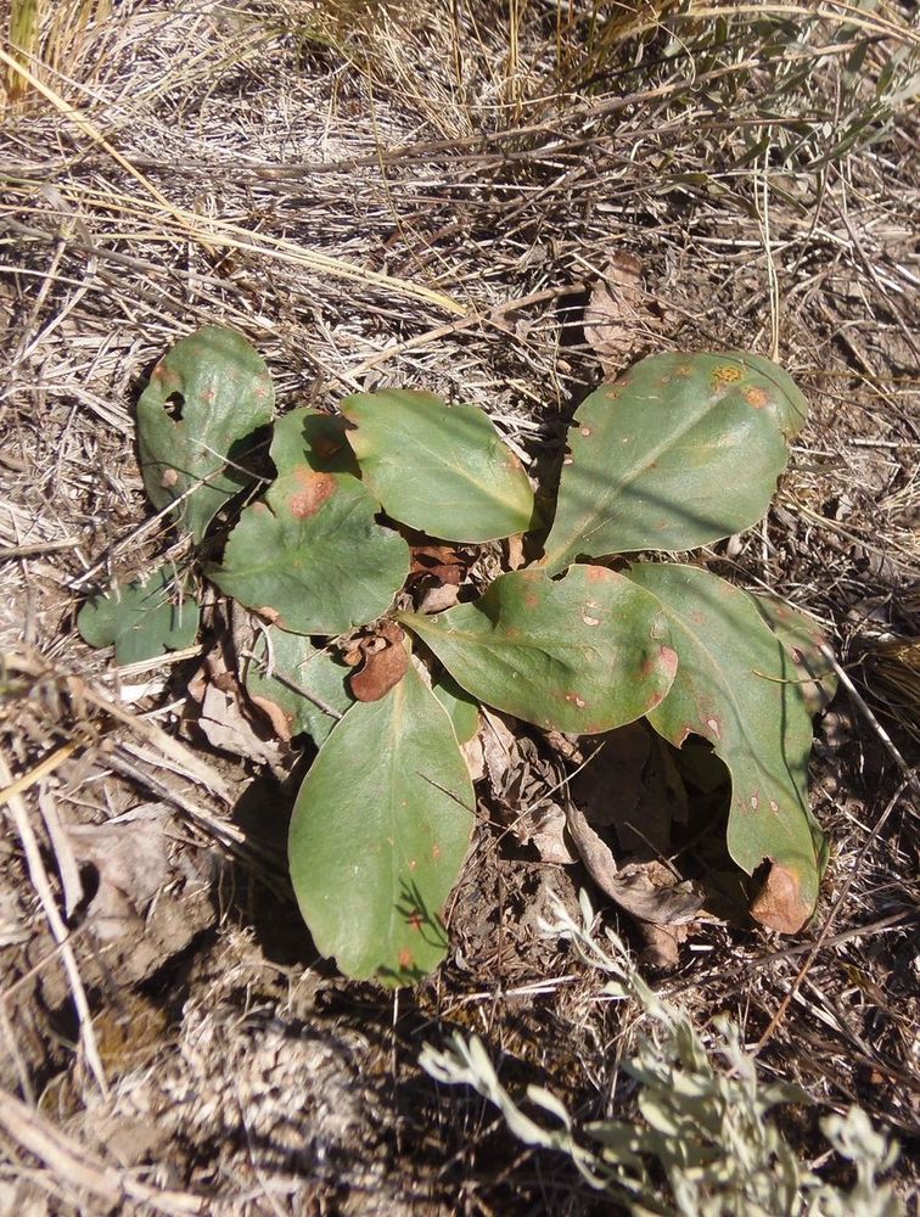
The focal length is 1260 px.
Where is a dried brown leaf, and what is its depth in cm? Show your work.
Location: (617, 313)
Opposite edges: (611, 377), (624, 250)
Apparent size = √((624 - 611)² + (377 - 250)²) = 128 px
Actual size ≈ 4.1 cm
Distance from the camera = focal length · actual size / apparent size = 1260 · 4.1 / 128 = 40.4 cm
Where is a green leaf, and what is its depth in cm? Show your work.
Location: (742, 732)
Opposite edges: (688, 567), (805, 921)
Apparent size = √((805 - 688)² + (921 - 567)²) = 373 px
Actual size ≈ 10.5 cm
Distance from the camera = focal length · actual size / apparent size = 1260 · 10.5 / 373 = 35.5 cm
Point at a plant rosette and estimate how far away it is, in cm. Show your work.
Location: (504, 632)
Opposite edges: (151, 498), (826, 686)
Apparent size = √((826 - 151)² + (686 - 498)²) = 701 px
Actual size ≈ 19.5 cm
Distance from the camera = focal length · actual size / apparent size = 1260 · 19.5 / 701 = 35.0 cm
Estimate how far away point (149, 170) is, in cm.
38.8
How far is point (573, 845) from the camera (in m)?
0.35
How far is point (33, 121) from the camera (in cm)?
38.7
